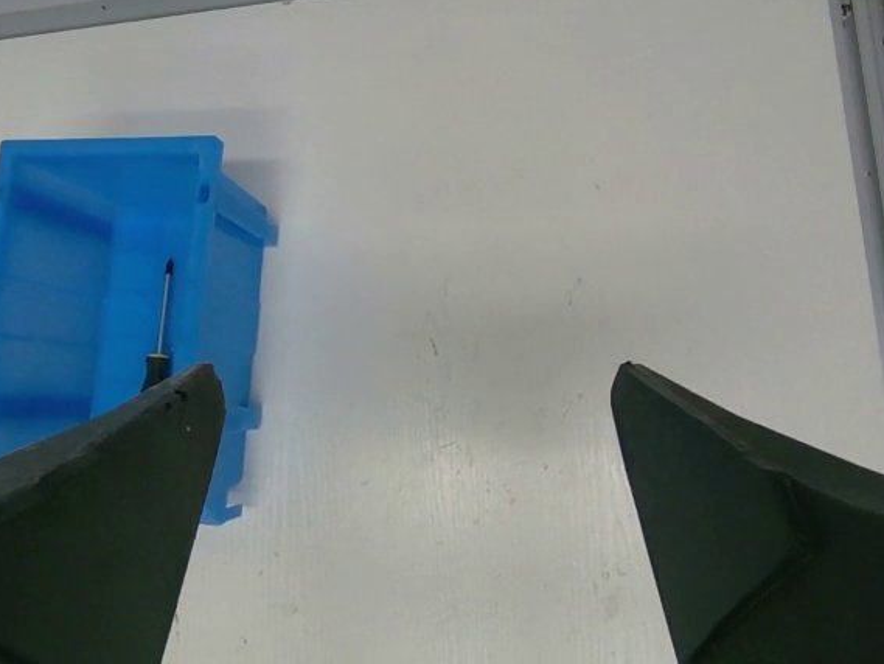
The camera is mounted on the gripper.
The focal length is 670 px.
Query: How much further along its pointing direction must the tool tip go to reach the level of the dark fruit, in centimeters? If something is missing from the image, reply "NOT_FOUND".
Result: NOT_FOUND
